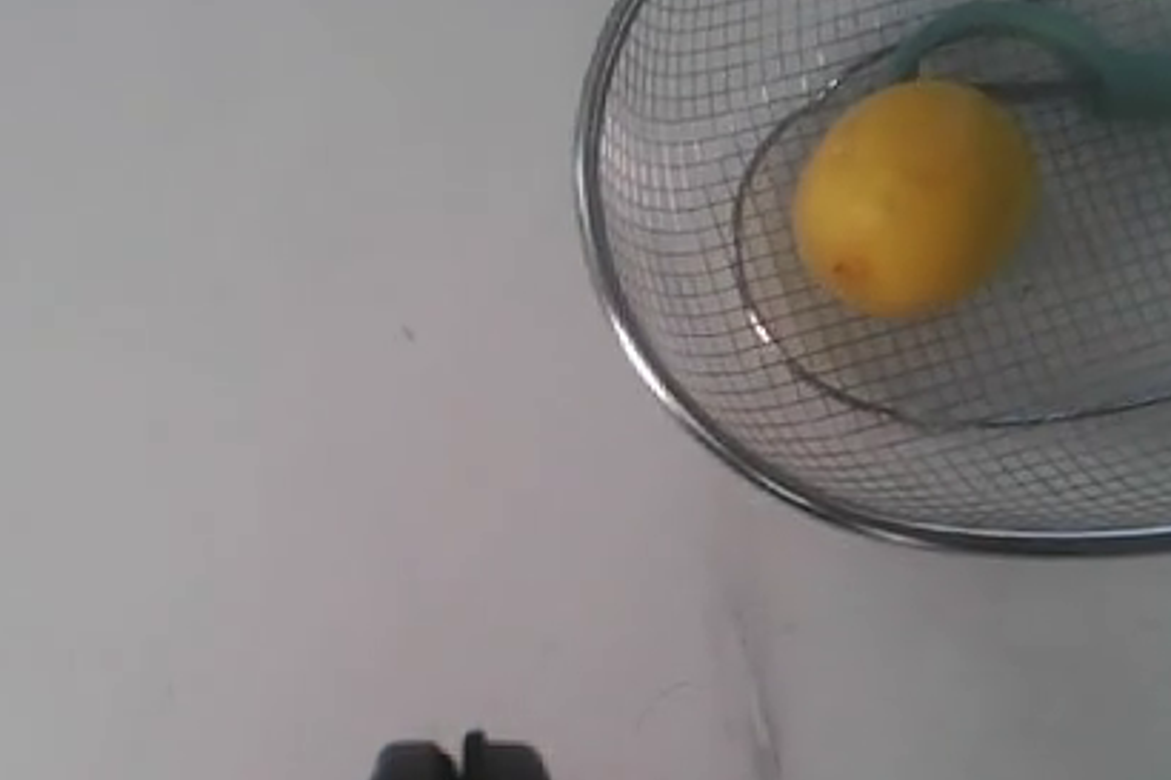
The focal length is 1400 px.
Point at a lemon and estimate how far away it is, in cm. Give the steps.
Position in the image: (915, 204)
Edges: (838, 120), (992, 274)
Apparent size = sqrt((992 - 838)^2 + (274 - 120)^2) = 218 px
Physical size: about 5.7 cm
Distance = focal length * physical size / apparent size = 1400 * 5.7 / 218 = 36.6 cm
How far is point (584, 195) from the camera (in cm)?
35.7
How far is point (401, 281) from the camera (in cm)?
42.7
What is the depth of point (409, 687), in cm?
39.7
